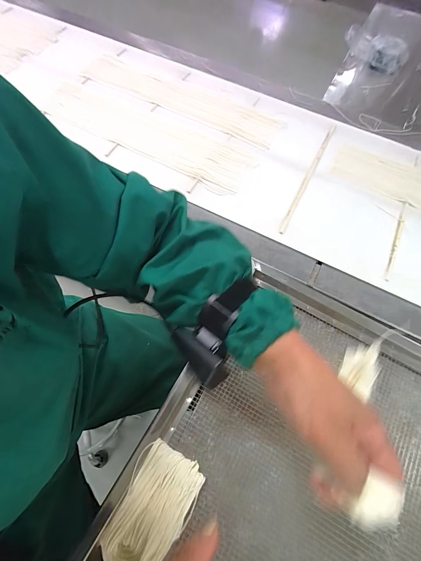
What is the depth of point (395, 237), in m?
0.532
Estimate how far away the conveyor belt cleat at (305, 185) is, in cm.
59.9
